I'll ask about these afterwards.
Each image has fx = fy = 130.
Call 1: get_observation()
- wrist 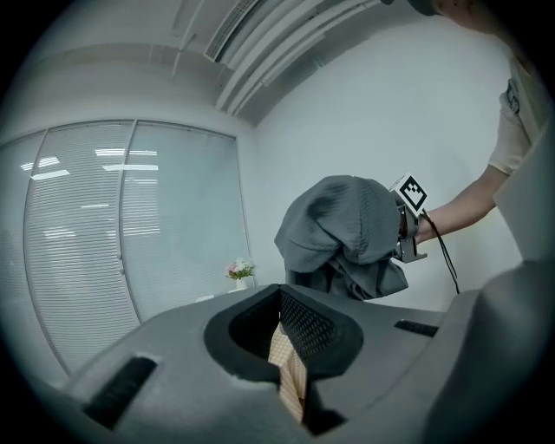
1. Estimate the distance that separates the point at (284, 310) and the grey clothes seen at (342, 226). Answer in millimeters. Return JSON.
{"result_mm": 116}
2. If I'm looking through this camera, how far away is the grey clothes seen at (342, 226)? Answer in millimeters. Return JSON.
{"result_mm": 154}
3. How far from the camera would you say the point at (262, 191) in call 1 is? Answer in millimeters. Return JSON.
{"result_mm": 1502}
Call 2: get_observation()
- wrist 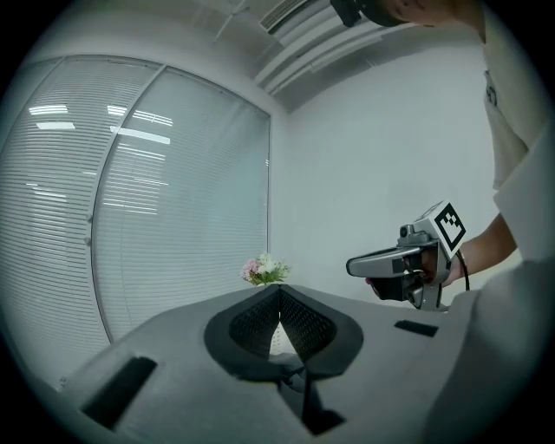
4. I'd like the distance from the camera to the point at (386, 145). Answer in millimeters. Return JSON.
{"result_mm": 738}
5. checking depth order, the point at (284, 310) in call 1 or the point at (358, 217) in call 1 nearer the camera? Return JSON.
{"result": "point at (284, 310) in call 1"}
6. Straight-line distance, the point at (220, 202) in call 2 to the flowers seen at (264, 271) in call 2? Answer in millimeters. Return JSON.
{"result_mm": 521}
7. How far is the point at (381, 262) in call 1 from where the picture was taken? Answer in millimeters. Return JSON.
{"result_mm": 192}
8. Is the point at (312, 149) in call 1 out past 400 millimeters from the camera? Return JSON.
{"result": true}
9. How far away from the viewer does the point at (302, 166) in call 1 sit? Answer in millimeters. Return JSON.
{"result_mm": 1172}
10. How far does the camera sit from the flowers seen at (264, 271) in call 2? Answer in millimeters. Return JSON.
{"result_mm": 555}
